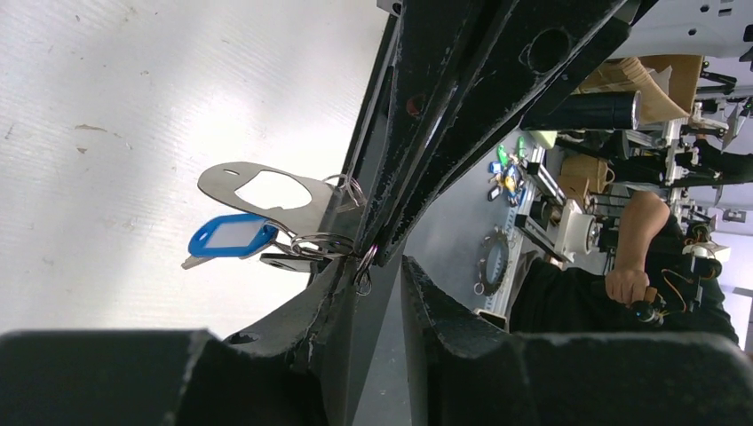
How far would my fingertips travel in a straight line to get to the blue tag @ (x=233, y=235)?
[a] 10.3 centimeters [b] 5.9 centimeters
b
